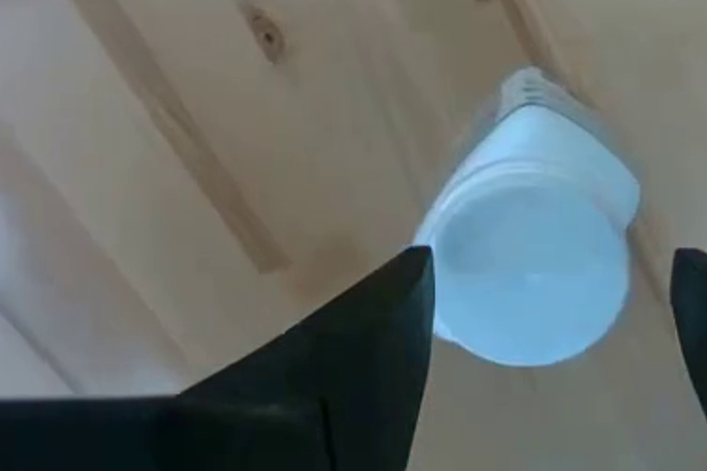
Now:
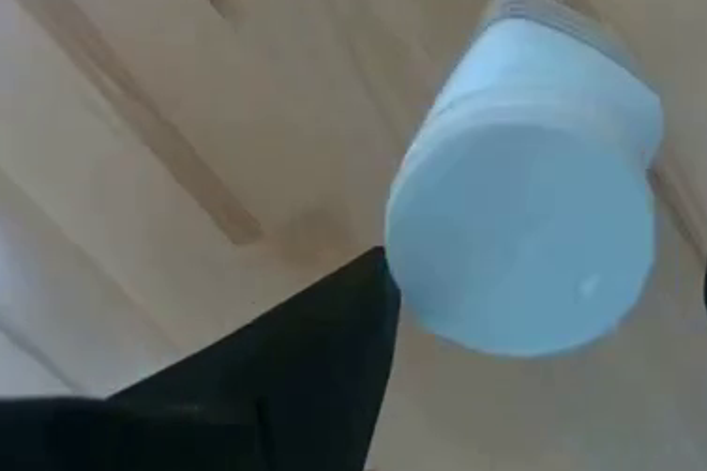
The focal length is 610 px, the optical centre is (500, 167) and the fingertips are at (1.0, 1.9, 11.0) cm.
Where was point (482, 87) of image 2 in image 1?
[502, 157]
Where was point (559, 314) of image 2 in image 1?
[549, 336]
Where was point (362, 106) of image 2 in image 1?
[389, 157]
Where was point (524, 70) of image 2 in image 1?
[535, 147]
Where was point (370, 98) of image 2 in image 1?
[396, 151]
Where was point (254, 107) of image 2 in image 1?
[295, 152]
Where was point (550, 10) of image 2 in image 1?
[559, 99]
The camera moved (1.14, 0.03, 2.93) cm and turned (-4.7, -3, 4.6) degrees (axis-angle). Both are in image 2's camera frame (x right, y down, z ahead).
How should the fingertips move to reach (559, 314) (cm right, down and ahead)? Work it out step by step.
In image 1: (549, 336)
Lens distortion: small
Without the rotation = (549, 336) rotated by (4.7, 3, -4.6) degrees = (591, 278)
Parallax in y = 278 - 314 = -36 px
Pixels from centre = 278 - 167 = 111 px
Depth = (focal length * move down - pixels from centre * move ahead) / parallax = (610 * 0.03 - 111 * 2.93) / (-36) = (18.3 - 325.23) / (-36) = -306.93 / (-36) = 8.5 cm
Right of the camera = (x - centre x) * depth / focal length = (559 - 500) * 8.5 / 610 = 0.8 cm
Down from the camera = (y - centre y) * depth / focal length = (314 - 167) * 8.5 / 610 = 2.0 cm
From the fingertips = (right, down, depth) - fingertips = (0.8, 2.0, 8.5) - (1.0, 1.9, 11.0) = (-0.2, 0.1, -2.5) cm
Between the fingers? yes
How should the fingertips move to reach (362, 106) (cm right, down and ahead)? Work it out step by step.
In image 1: (389, 157)
Lens distortion: small
Without the rotation = (389, 157) rotated by (4.7, 3, -4.6) degrees = (419, 115)
Parallax in x = 419 - 362 = 57 px
Pixels from centre = 419 - 500 = -81 px
Depth = (focal length * move right - pixels from centre * move ahead) / parallax = (610 * 1.14 - (-81) * 2.93) / 57 = (695.4 - (-237.33)) / 57 = 932.73 / 57 = 16.4 cm
Right of the camera = (x - centre x) * depth / focal length = (362 - 500) * 16.4 / 610 = -3.7 cm
Down from the camera = (y - centre y) * depth / focal length = (106 - 167) * 16.4 / 610 = -1.6 cm
From the fingertips = (right, down, depth) - fingertips = (-3.7, -1.6, 16.4) - (1.0, 1.9, 11.0) = (-4.7, -3.5, 5.4) cm
Between the fingers? no
